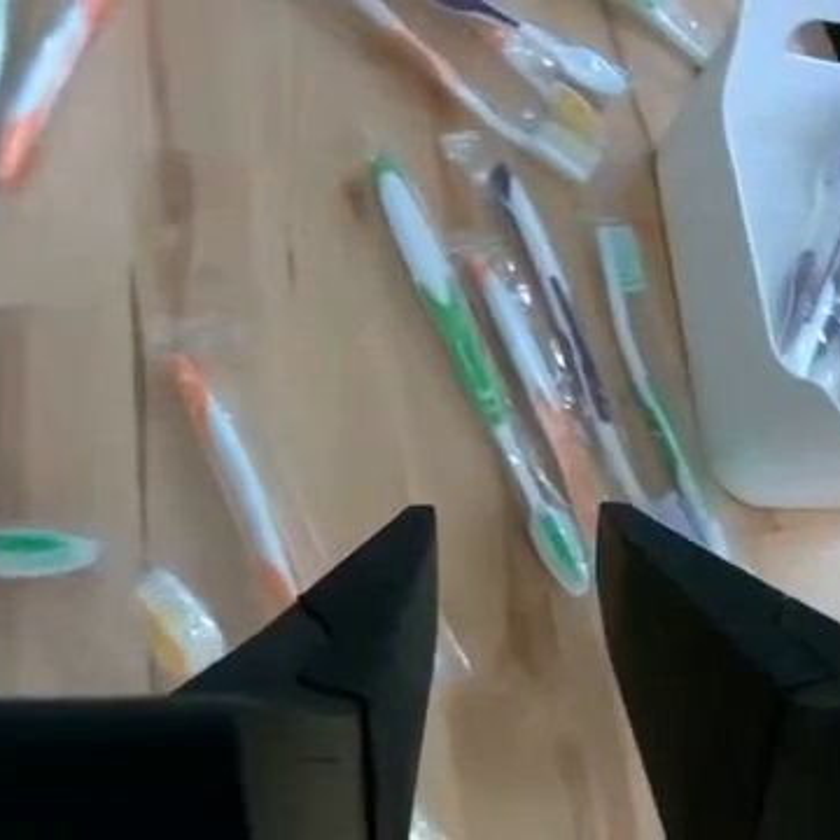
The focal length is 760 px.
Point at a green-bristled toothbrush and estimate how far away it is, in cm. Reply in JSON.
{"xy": [435, 281], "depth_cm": 28.3}
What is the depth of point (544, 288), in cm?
29.6
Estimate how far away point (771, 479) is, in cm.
26.3
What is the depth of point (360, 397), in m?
0.268
